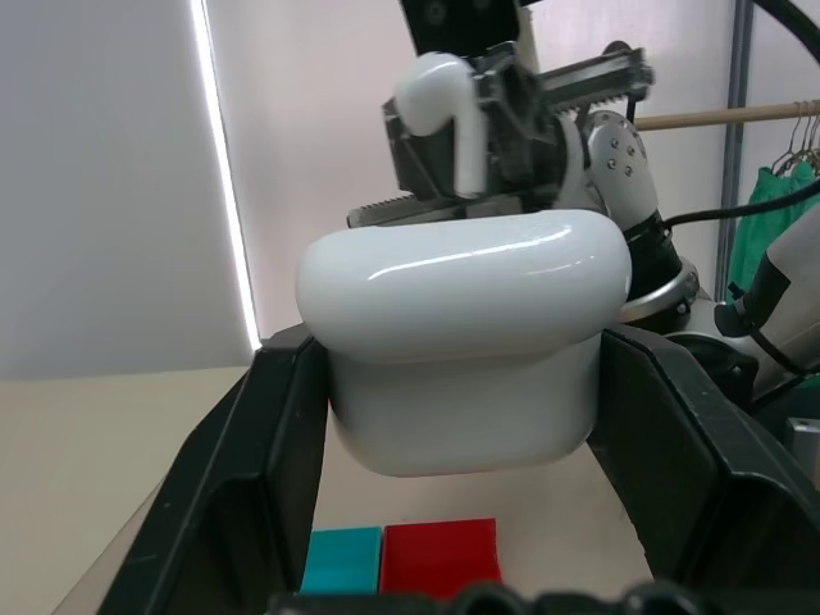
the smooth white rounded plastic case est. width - 4.4cm
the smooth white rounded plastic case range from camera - 7.5cm
